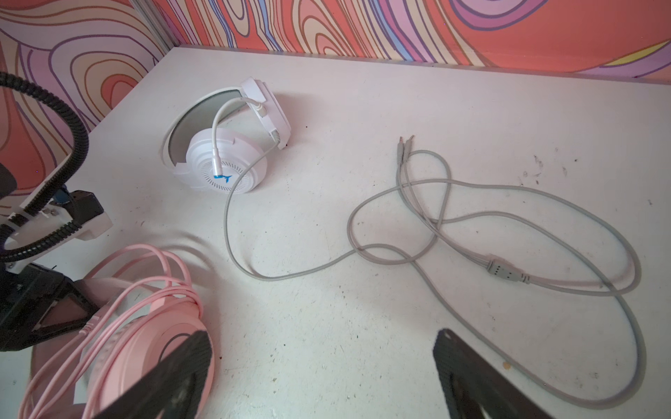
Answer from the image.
1. If the robot picked up the pink over-ear headset and carried it to the white headphones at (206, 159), would that object end up farther from the camera or closer to it than where it started?
farther
2. Do your fingertips sit left of the white headphones? (Y/N)
N
3. The pink over-ear headset right of jaws? (Y/N)
N
